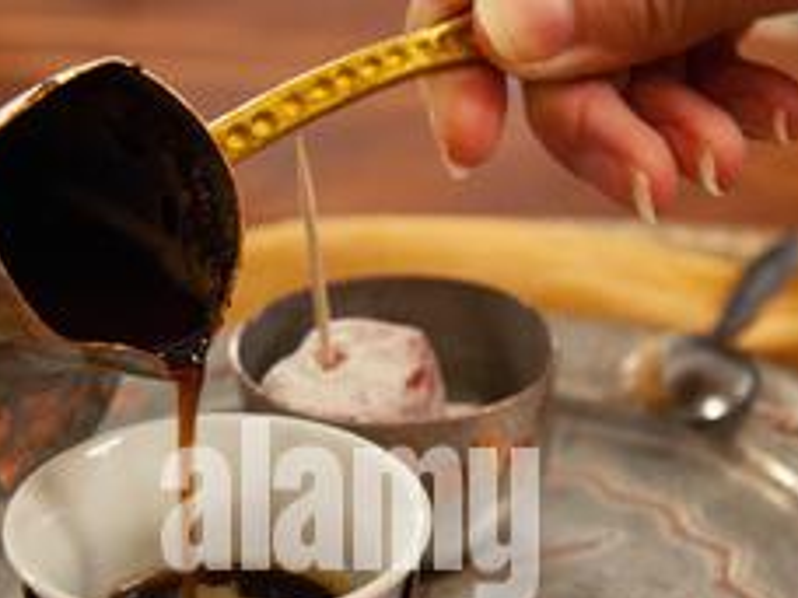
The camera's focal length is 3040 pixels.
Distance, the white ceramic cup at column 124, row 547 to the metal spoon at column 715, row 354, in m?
0.158

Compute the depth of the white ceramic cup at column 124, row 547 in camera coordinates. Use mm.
505

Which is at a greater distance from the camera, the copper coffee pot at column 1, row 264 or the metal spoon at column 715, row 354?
metal spoon

